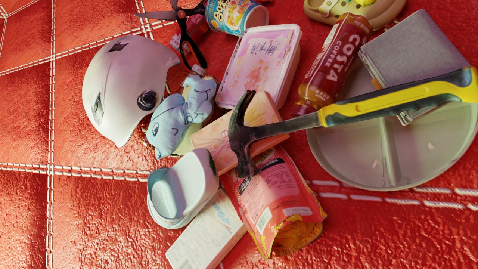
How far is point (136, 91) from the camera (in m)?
0.70
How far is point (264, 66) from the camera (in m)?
0.60
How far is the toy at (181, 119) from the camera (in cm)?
62.4
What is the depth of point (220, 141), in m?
0.55
